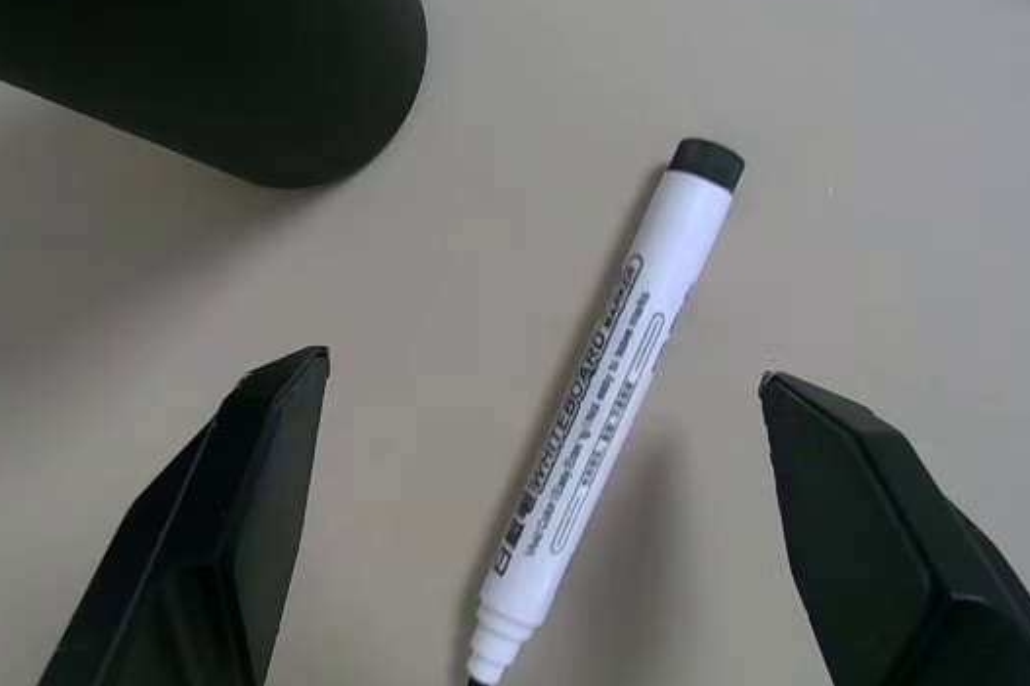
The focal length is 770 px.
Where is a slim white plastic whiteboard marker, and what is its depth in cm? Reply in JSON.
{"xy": [599, 411], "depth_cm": 14.5}
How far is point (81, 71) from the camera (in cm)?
10.4
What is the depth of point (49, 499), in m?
0.182
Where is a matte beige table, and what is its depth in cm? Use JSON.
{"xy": [950, 128], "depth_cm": 14.4}
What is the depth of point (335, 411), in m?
0.167
